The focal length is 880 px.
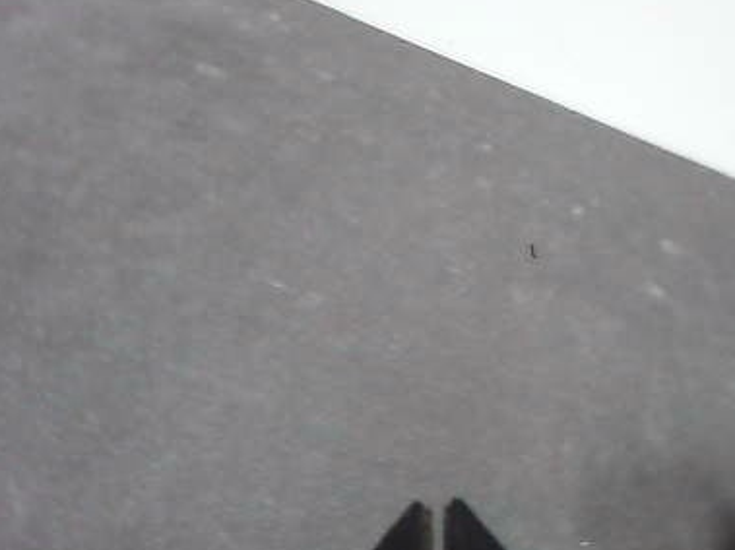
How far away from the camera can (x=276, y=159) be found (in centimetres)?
46.0

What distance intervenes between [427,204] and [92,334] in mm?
221

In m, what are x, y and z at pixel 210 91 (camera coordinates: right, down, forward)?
(-0.086, -0.101, 0.502)

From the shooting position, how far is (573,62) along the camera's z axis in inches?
27.03

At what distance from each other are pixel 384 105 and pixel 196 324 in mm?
289

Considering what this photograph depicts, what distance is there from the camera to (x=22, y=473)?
25.2 cm

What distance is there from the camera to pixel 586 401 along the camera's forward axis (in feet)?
1.222

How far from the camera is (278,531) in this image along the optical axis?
0.262 meters

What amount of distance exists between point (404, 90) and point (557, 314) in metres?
0.250

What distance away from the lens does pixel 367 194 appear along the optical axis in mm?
465

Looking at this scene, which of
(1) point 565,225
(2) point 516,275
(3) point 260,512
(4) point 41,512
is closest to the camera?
(4) point 41,512

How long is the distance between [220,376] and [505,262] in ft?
0.635

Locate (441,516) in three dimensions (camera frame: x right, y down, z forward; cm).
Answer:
(2.4, 8.1, 28.9)

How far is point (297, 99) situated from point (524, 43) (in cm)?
23.3

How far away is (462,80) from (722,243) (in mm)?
232

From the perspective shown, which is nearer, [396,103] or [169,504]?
[169,504]

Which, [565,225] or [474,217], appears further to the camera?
[565,225]

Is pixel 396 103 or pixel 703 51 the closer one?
pixel 396 103

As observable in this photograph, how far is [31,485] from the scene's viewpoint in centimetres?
25.0

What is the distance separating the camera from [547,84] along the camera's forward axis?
697mm

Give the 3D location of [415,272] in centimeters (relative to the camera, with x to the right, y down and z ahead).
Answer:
(2.3, -0.1, 41.4)

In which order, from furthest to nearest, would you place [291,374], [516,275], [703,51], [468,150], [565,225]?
[703,51] > [468,150] > [565,225] > [516,275] > [291,374]

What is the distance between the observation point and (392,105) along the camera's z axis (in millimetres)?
583
